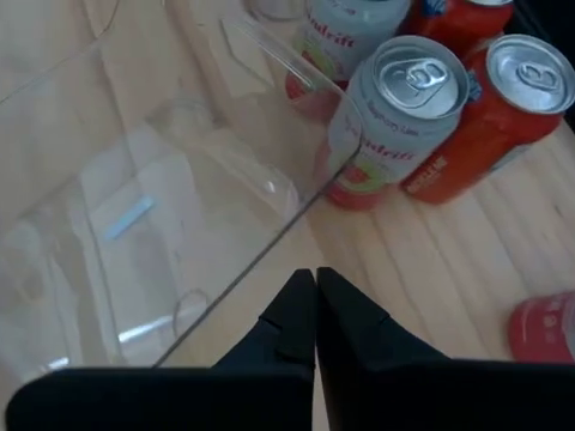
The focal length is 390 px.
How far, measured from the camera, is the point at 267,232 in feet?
0.97

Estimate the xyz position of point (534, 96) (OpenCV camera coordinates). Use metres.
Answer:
(0.136, -0.066, 0.221)

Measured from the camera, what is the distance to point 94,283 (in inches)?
10.38

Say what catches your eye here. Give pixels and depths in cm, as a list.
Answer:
- tray wall (210, 280): 27.7 cm

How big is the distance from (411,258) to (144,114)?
244 mm

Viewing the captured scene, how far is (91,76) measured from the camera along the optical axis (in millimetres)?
321

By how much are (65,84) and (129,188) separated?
11.3cm

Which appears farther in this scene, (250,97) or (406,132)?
(250,97)

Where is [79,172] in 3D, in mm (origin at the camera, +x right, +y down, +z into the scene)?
(-160, -33, 290)

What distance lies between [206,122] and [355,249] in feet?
0.52

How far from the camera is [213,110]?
32.7 centimetres

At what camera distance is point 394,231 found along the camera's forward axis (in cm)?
31.3

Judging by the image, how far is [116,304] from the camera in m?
0.26

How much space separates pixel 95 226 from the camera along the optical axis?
0.28 meters

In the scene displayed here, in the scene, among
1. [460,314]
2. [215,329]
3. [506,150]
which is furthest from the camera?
[460,314]

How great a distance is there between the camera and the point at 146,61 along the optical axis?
334mm

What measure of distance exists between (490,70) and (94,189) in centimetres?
27.5

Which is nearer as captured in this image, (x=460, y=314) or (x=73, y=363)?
(x=73, y=363)
